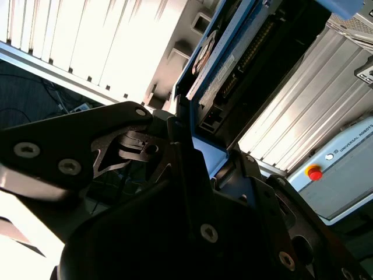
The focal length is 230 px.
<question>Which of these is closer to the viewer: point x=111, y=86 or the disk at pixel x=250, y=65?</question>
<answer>It looks like the disk at pixel x=250, y=65 is nearer.</answer>
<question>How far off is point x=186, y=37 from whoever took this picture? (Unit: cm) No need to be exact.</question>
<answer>42 centimetres or so.</answer>
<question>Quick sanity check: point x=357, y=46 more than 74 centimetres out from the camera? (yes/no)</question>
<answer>No</answer>
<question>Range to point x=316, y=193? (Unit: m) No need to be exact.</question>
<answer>Roughly 0.59 metres from the viewpoint.</answer>
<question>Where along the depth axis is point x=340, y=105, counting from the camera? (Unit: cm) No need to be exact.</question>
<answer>49 centimetres, roughly.</answer>
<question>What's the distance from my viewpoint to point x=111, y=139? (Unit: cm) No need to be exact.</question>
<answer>Somewhere near 10 centimetres.</answer>
